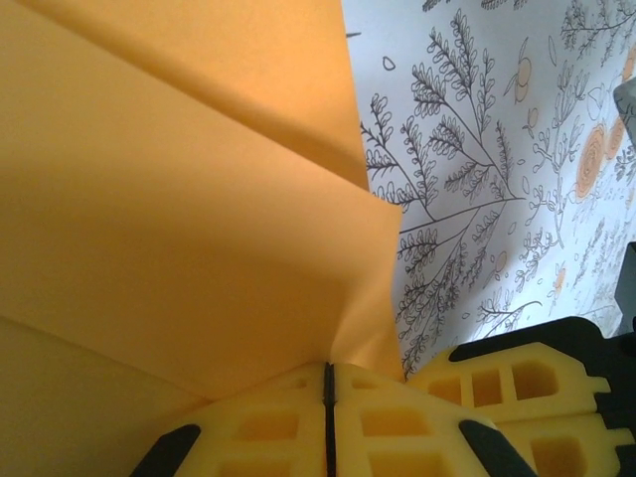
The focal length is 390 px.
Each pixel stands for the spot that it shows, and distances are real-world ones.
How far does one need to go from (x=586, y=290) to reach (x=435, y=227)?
23.3cm

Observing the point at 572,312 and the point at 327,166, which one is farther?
the point at 572,312

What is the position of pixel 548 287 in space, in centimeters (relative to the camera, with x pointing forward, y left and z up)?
(20.9, -12.3, -2.6)

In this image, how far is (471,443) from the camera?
2.23 inches

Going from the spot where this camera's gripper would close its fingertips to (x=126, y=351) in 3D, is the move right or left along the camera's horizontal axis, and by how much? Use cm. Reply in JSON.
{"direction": "left", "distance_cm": 3.2}

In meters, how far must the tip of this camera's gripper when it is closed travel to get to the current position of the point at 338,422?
0.03

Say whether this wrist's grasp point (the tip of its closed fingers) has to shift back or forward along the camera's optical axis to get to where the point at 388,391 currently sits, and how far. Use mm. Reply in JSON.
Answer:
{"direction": "back", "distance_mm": 20}

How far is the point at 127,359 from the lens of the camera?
0.06 meters

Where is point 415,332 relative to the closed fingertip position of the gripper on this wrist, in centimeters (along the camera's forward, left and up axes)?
(2.8, -2.8, 0.5)

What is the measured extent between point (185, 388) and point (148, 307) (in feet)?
0.06

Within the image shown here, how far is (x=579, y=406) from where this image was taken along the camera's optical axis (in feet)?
0.29

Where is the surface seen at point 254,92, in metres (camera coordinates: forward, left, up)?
(0.063, 0.011, 0.024)

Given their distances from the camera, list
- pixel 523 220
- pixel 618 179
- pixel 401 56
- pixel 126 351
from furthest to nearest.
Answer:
pixel 618 179 > pixel 523 220 > pixel 401 56 > pixel 126 351

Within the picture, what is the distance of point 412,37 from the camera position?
85mm

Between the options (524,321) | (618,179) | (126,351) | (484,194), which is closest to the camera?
(126,351)

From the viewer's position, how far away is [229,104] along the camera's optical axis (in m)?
0.06

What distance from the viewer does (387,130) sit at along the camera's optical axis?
0.287 ft

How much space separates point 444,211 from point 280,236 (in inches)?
2.36

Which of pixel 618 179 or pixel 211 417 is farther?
pixel 618 179

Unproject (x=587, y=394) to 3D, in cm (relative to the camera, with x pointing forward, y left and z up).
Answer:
(8.8, -6.2, -3.6)

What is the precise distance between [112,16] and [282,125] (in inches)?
1.16

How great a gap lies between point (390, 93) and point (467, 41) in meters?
0.03

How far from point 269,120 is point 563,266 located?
216 mm

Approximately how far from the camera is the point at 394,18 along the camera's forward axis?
80mm

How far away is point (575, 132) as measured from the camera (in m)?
0.17

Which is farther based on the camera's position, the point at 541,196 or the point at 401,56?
the point at 541,196

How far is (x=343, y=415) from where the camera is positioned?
0.07 m
